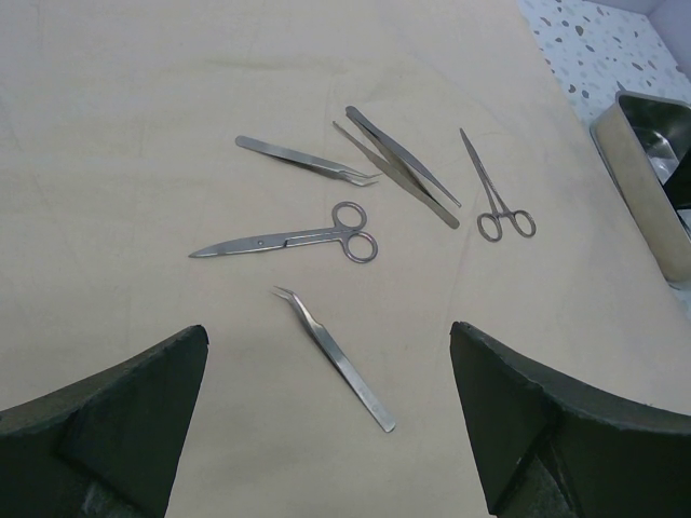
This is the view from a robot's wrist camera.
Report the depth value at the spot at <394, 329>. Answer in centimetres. Approximately 30 cm
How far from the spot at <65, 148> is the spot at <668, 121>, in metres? Approximately 0.67 m
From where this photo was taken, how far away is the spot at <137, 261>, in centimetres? Approximately 26 cm
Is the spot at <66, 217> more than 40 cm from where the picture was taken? No
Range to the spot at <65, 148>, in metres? Approximately 0.28 m
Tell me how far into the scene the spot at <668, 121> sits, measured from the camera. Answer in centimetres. Approximately 54 cm
